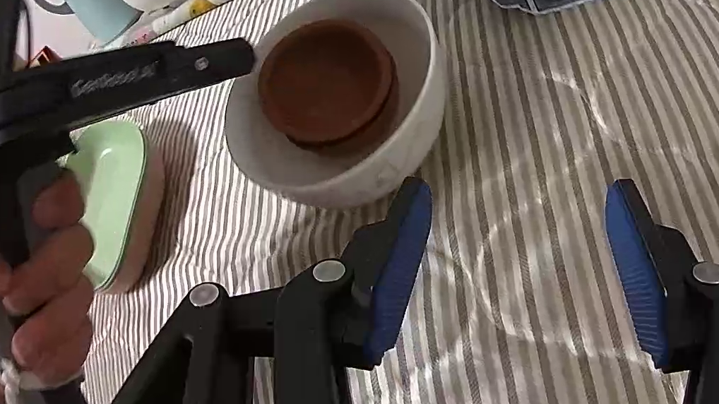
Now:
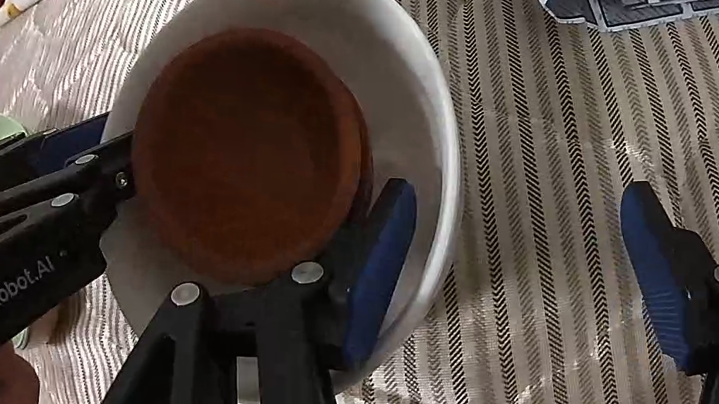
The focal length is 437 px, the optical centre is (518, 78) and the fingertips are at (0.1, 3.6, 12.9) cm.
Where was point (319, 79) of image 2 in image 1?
[370, 44]
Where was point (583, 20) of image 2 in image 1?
[518, 7]
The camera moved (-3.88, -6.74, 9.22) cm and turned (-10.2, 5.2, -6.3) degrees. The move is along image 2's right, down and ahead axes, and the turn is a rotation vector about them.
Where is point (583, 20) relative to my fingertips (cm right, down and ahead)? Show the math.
Match in image 1: (518, 7)
Lens distortion: small
With the camera's turn undone = (518, 7) rotated by (10.2, -5.2, 6.3) degrees = (490, -78)
Disparity in y = -78 - 20 = -98 px
Pixels from centre = -78 - 78 = -156 px
Depth = (focal length · move down - pixels from centre · move ahead) / disparity = (437 · (-6.74) - (-156) · 9.22) / (-98) = (-2945.38 - (-1438.32)) / (-98) = -1507.06 / (-98) = 15.4 cm
Right of the camera = (x - centre x) · depth / focal length = (583 - 518) · 15.4 / 437 = 2.3 cm
Down from the camera = (y - centre y) · depth / focal length = (20 - 78) · 15.4 / 437 = -2.0 cm
From the fingertips = (right, down, depth) - fingertips = (2.3, -2.0, 15.4) - (0.1, 3.6, 12.9) = (2.2, -5.6, 2.5) cm
If I closed now, would that point be between the fingertips? no
